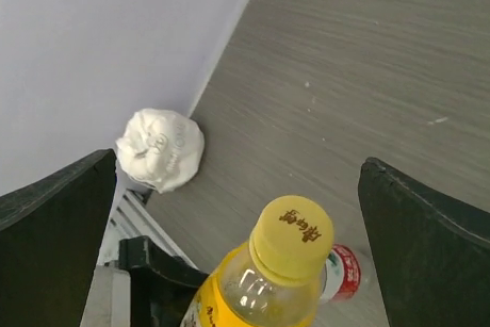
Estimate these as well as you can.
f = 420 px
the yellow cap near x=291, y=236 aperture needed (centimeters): 3
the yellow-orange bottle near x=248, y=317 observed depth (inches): 7
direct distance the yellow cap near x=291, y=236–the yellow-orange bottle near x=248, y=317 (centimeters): 5
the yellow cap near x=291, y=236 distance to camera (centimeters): 16
